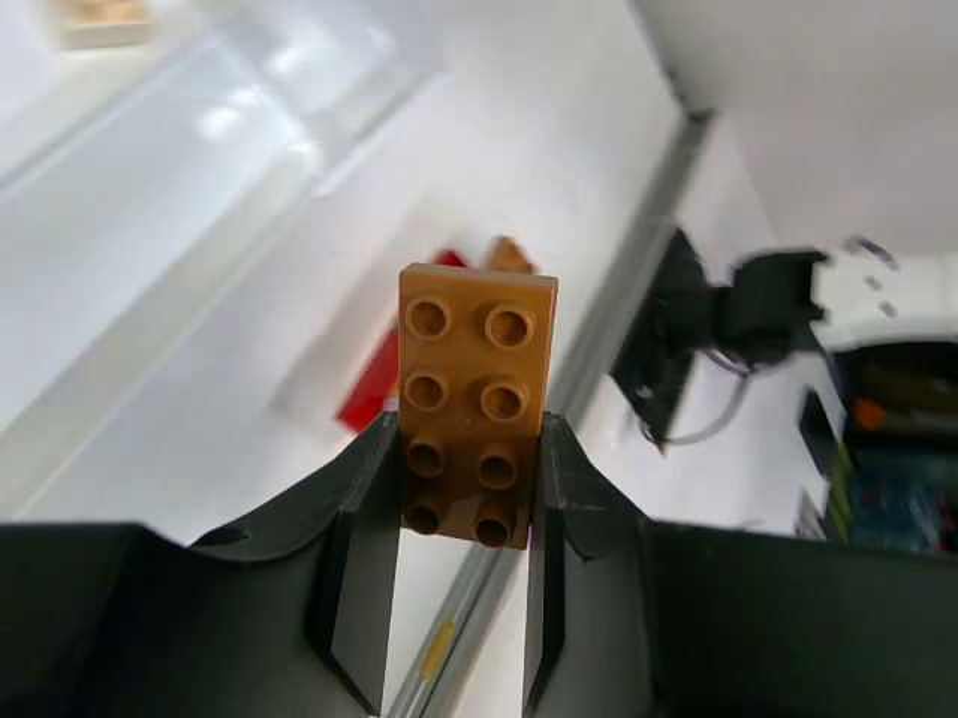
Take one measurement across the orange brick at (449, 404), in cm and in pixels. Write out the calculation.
Physical span ≈ 2.9 cm
Edges: (400, 399), (540, 414)
Span in the image = sqrt((540 - 400)^2 + (414 - 399)^2) = 141 px
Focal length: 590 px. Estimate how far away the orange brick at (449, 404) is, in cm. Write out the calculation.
Depth = focal length * physical span / span in the image = 590 * 2.9 / 141 = 12.1 cm
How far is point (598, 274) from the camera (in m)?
0.51
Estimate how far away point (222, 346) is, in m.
0.29
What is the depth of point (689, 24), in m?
0.61
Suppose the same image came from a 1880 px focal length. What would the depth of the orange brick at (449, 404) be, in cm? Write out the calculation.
Depth = focal length * physical span / span in the image = 1880 * 2.9 / 141 = 38.7 cm
